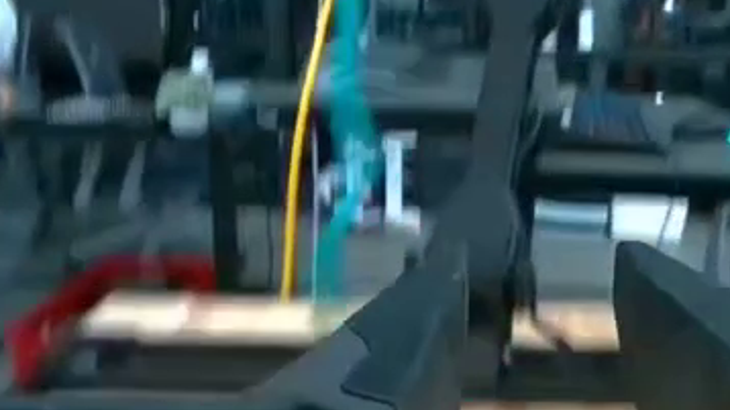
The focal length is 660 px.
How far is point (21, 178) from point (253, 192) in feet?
3.48

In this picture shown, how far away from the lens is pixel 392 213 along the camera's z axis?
3416 mm

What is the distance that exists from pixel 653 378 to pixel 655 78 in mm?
3737

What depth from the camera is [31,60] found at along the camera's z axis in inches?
130.90

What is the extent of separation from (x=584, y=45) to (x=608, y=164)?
278.5 cm

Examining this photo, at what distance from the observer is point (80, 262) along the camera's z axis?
2951 mm

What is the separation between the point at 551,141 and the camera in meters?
0.94

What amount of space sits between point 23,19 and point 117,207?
115.0cm

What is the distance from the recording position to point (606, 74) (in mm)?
3433

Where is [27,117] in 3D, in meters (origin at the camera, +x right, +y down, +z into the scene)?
(-0.894, -0.241, 1.909)

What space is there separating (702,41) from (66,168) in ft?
10.89

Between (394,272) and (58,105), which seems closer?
(58,105)

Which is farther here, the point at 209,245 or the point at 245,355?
the point at 209,245

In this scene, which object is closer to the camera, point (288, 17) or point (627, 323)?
point (627, 323)

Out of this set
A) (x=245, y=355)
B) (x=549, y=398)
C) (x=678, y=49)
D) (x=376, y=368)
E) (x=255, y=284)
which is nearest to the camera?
(x=376, y=368)

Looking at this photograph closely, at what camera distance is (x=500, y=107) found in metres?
0.55

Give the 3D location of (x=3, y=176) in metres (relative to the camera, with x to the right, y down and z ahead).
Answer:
(-1.662, -0.144, 3.346)

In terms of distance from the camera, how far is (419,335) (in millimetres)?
72

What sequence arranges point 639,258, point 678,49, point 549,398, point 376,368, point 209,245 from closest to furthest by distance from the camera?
point 376,368 → point 639,258 → point 549,398 → point 209,245 → point 678,49

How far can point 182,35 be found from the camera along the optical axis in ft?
11.16

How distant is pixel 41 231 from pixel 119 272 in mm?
1092

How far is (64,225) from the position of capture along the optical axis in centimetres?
350.0

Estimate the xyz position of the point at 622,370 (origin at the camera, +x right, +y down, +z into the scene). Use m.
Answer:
(0.227, 0.146, 0.563)
